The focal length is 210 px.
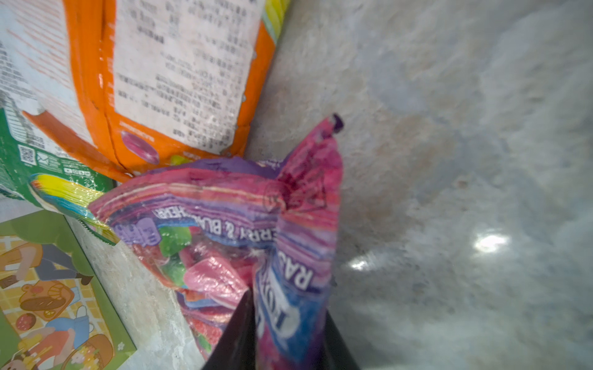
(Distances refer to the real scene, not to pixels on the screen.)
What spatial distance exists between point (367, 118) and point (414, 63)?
0.061 ft

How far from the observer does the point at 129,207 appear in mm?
89

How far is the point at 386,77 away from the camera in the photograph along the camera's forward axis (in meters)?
0.07

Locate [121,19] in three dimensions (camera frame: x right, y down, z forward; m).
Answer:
(-0.053, -0.052, 0.070)

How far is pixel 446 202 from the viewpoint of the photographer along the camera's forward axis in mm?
68

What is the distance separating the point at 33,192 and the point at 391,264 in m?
0.26

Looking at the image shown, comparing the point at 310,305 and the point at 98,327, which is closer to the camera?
the point at 310,305

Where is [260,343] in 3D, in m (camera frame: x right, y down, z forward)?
(-0.006, 0.047, 0.066)

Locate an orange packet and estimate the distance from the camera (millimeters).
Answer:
[179, 80], 73 millimeters

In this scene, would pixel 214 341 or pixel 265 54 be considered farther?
pixel 214 341

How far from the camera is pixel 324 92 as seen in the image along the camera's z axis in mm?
76

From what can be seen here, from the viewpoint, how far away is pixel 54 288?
0.24m

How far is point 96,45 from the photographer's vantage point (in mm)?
74

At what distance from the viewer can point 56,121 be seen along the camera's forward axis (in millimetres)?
117

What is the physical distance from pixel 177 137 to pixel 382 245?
0.09 m

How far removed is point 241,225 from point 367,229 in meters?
0.05

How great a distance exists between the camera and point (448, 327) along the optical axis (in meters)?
0.08

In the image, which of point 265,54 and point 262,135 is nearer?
point 265,54
